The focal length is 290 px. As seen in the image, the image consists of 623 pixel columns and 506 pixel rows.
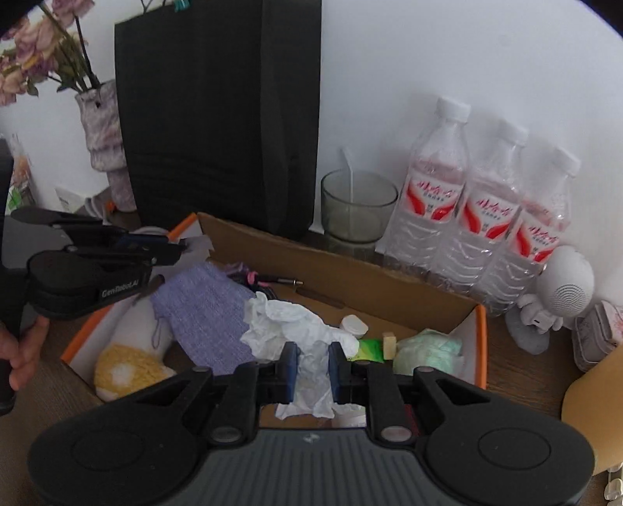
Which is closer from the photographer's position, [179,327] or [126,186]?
[179,327]

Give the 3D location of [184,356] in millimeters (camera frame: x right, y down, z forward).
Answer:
(-117, 70, 241)

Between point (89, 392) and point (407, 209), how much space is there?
33.6cm

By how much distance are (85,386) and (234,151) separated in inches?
9.72

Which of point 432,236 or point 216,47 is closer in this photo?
point 216,47

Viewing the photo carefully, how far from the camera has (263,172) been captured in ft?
0.81

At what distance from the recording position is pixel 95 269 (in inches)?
4.91

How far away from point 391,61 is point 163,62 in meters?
0.24

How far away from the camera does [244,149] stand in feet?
0.79

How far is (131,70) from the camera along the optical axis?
0.23 m

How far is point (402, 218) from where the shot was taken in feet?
0.96

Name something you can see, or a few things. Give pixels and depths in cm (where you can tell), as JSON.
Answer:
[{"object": "glass", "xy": [358, 206]}, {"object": "purple pouch", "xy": [203, 311], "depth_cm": 24.9}, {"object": "yellow-and-white plush toy", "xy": [129, 366], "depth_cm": 19.6}, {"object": "crumpled white tissue", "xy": [288, 323], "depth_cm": 15.0}]

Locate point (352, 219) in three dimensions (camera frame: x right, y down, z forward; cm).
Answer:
(4.1, -6.3, 29.5)

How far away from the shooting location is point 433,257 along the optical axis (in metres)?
0.31

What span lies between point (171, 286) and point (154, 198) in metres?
0.20

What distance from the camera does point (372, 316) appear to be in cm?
31.4

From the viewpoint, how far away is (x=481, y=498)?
0.108 ft

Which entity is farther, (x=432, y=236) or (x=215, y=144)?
(x=432, y=236)
